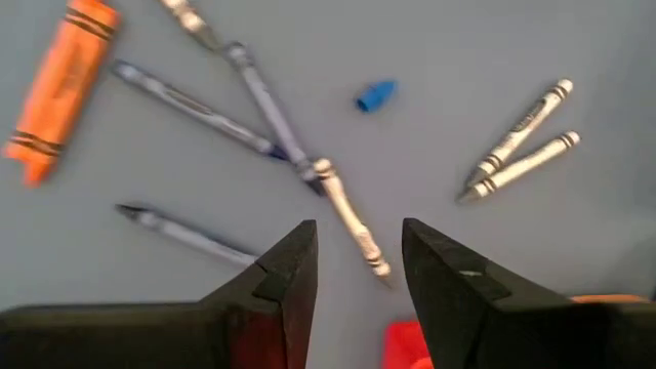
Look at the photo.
How much distance separates the camera from the blue stub @ column 376, row 96?
~0.181 m.
From this vantage point, how far off is the grey-blue crayons @ column 195, row 103?
~0.167 m.
Could you tell me how far apart the spot at column 54, row 240 and the grey-blue crayons @ column 195, row 103 really are?
~0.099 m.
What's the spatial distance between the spot at column 496, row 254 and the blue stub @ column 376, row 96?
~0.131 m.
Between the spot at column 222, row 52 and the spot at column 124, row 90, what's the distance?
~0.052 m.
the depth at the spot at column 613, row 156?
~0.227 m.
Estimate how far the spot at column 183, row 178 lies from the spot at column 53, row 98 in the physical scene.
~0.067 m.
Report the depth value at the spot at column 124, row 90.
~0.164 m.
